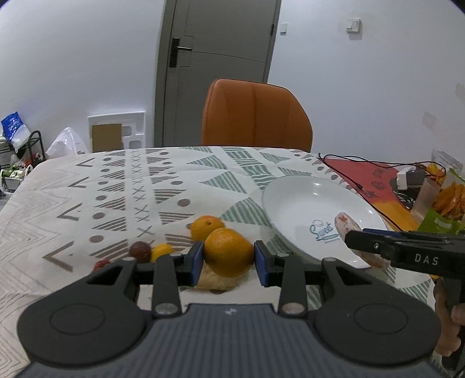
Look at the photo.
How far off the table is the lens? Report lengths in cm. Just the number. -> 18.7
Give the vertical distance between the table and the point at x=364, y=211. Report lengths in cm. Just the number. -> 2.7
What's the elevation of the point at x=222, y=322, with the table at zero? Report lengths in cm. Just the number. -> 12.8
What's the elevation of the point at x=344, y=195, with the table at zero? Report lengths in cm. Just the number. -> 2.9
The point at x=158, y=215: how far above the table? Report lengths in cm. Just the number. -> 0.0
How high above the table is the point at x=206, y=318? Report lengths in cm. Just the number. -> 12.7
